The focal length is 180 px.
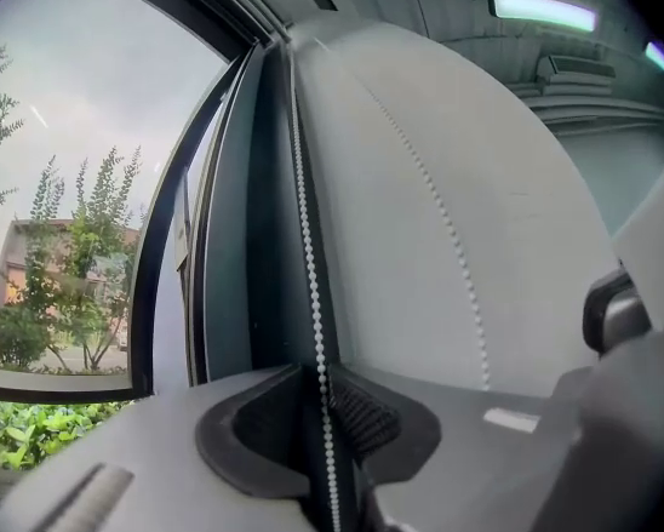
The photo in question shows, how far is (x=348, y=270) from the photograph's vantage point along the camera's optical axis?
5.50 inches

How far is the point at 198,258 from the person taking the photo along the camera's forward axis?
0.339ft

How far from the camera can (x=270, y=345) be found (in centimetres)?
11.2

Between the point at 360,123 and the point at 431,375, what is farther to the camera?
the point at 360,123

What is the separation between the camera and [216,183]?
0.12m

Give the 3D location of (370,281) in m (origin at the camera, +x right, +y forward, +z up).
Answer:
(0.029, 0.136, -0.012)

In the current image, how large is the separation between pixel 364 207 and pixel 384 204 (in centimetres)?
1.7

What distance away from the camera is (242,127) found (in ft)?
0.48

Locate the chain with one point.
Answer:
(308, 249)

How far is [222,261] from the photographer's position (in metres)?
0.11

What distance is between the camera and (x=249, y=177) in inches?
5.60

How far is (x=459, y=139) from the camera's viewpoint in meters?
0.13

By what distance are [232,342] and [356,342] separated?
0.09m

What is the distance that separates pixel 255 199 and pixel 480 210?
171mm

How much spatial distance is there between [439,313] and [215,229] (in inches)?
6.63

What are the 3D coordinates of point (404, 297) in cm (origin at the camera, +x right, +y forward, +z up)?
(5.3, 12.8, -2.2)

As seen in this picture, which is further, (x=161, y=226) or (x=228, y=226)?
(x=161, y=226)

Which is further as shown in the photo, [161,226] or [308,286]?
[161,226]
